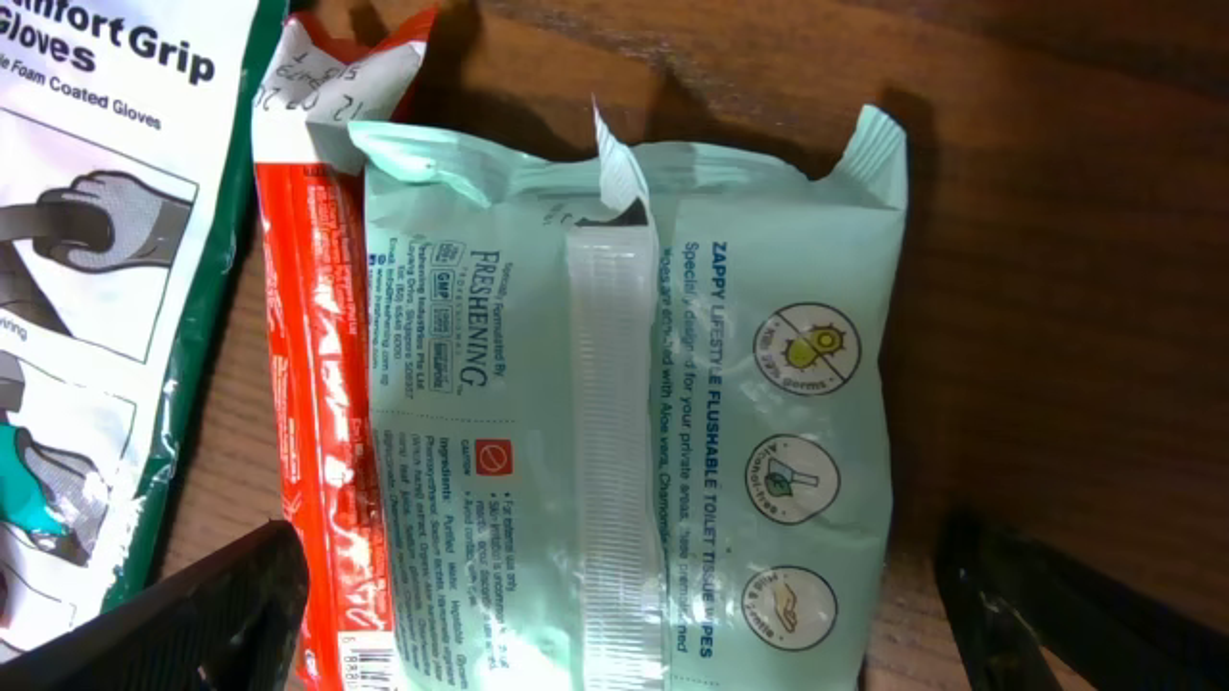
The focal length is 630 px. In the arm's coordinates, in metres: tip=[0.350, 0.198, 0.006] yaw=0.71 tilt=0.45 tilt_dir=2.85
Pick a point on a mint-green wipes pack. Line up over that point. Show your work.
Mint-green wipes pack: pixel (603, 444)
Spot straight below the gripper: (607, 571)
Gap right in the image ≈ 0.003 m
Gap up in the image ≈ 0.023 m
Image right, in the arm's axes = (cos(yaw), sin(yaw)) = (cos(0.71), sin(0.71)) = (0.758, 0.652)
Image up, in the arm's axes = (-sin(yaw), cos(yaw)) = (-0.652, 0.758)
Move = gap right * image right + gap up * image up = 0.003 * (0.758, 0.652) + 0.023 * (-0.652, 0.758) = (-0.013, 0.019) m
New position = tip + move = (0.350, 0.198) + (-0.013, 0.019) = (0.337, 0.217) m
Length of the move = sqrt((-0.013)^2 + 0.019^2) = 0.023 m
Lined up already (within 0.02 m)? 0.023 >= 0.02, so no
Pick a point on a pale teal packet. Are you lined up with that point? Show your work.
Pale teal packet: pixel (509, 265)
Spot straight below the gripper: (607, 571)
Gap right in the image ≈ -0.011 m
Gap up in the image ≈ 0.046 m
Image right, in the arm's axes = (cos(yaw), sin(yaw)) = (cos(0.71), sin(0.71)) = (0.758, 0.652)
Image up, in the arm's axes = (-sin(yaw), cos(yaw)) = (-0.652, 0.758)
Move = gap right * image right + gap up * image up = -0.011 * (0.758, 0.652) + 0.046 * (-0.652, 0.758) = (-0.038, 0.028) m
New position = tip + move = (0.350, 0.198) + (-0.038, 0.028) = (0.312, 0.226) m
Length of the move = sqrt((-0.038)^2 + 0.028^2) = 0.047 m
Lined up (within 0.02 m)? 0.047 >= 0.02, so no
